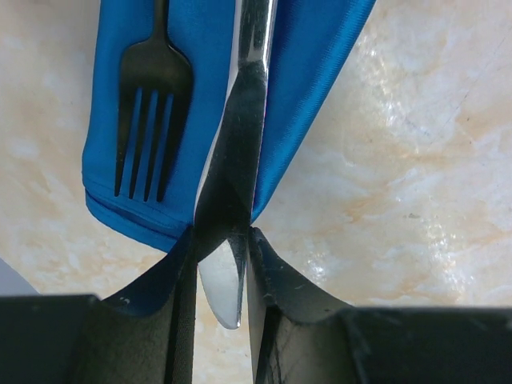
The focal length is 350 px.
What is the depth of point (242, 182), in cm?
12.2
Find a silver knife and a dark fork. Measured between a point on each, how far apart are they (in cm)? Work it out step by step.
Silver knife: at (224, 202), depth ≈ 12.7 cm
Dark fork: at (155, 70), depth ≈ 12.7 cm
Difference across the image ≈ 5.5 cm
Depth difference = 12.7 - 12.7 = 0.0 cm
Total distance = √(difference across the image² + depth difference²) = √(5.5² + 0.0²) = 5.5 cm
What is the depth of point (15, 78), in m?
0.15
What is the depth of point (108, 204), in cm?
16.4
